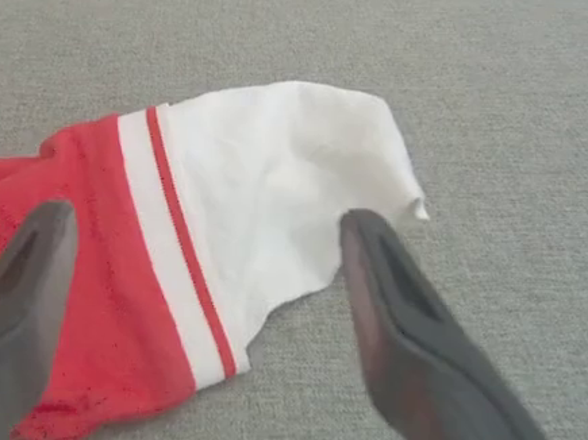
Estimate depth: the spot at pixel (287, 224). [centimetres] ~20.9 centimetres
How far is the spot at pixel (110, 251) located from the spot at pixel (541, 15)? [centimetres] ~28.1 centimetres
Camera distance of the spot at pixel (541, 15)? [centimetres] ~36.6 centimetres
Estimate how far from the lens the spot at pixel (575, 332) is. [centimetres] ~21.0 centimetres
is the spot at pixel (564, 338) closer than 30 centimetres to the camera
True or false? true
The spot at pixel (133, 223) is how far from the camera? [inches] ~7.5 inches
